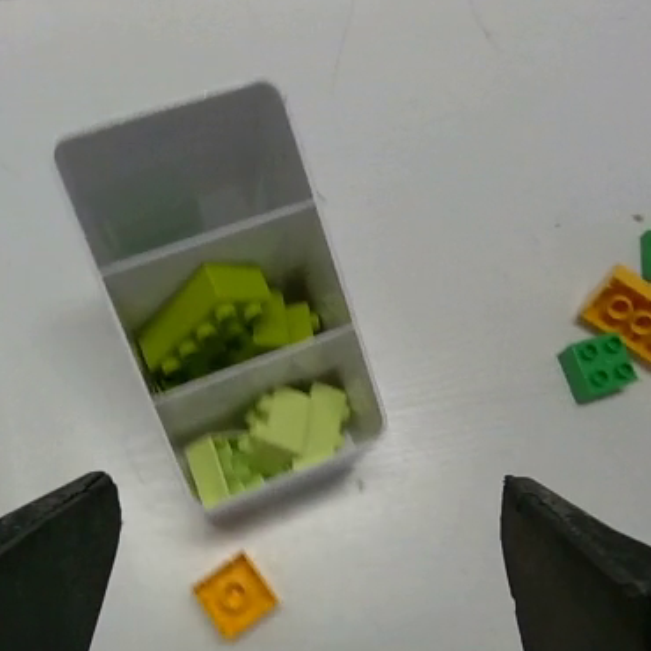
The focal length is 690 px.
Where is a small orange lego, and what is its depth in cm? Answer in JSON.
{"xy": [236, 595], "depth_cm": 34.0}
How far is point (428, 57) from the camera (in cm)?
45.2
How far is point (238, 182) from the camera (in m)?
0.330
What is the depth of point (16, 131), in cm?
40.5
